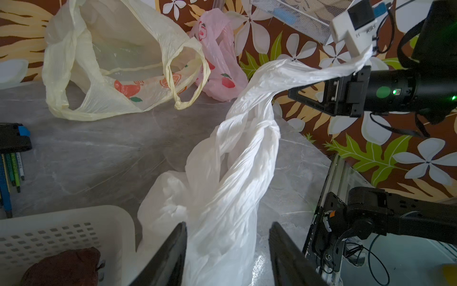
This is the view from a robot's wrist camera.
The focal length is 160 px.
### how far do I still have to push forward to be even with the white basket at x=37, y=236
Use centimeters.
5.7 centimeters

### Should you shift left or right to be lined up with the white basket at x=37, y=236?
Left

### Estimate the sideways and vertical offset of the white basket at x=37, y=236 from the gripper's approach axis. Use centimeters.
Left 22.2 centimeters / down 8.9 centimeters

